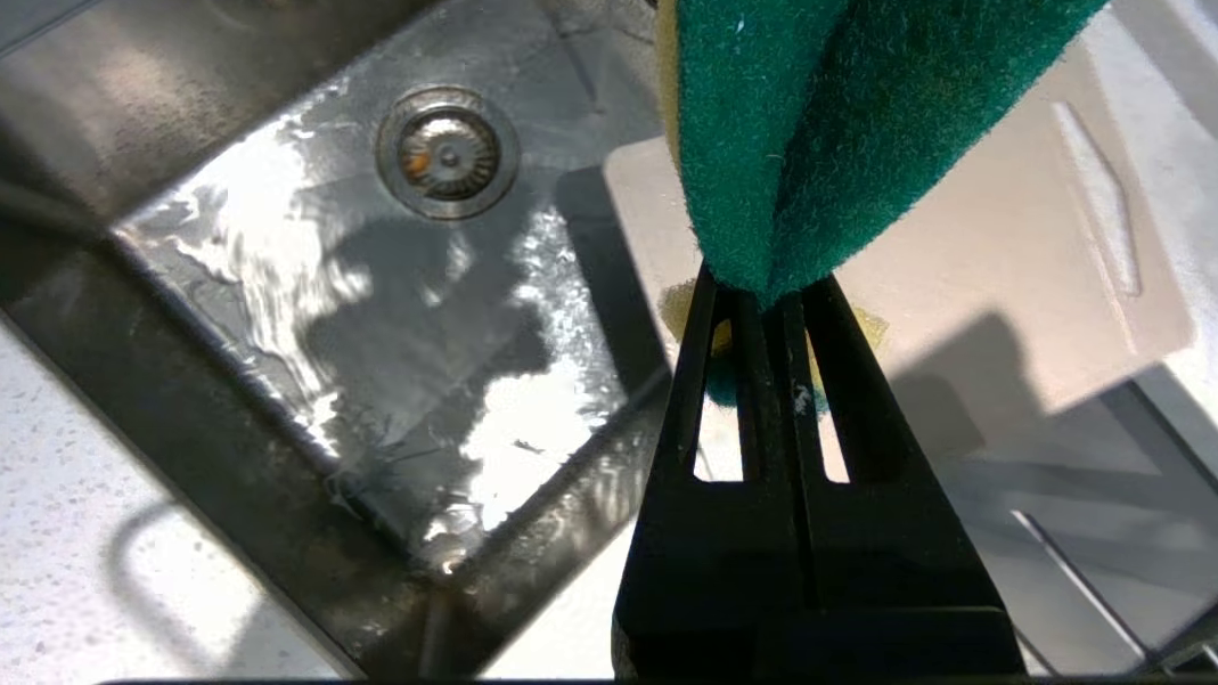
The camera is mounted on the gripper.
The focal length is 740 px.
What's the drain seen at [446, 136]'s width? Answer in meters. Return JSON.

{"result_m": 0.114}

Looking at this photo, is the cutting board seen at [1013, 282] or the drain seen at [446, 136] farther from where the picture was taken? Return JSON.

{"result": "drain"}

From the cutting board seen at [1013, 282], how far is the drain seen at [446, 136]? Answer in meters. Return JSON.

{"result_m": 0.464}

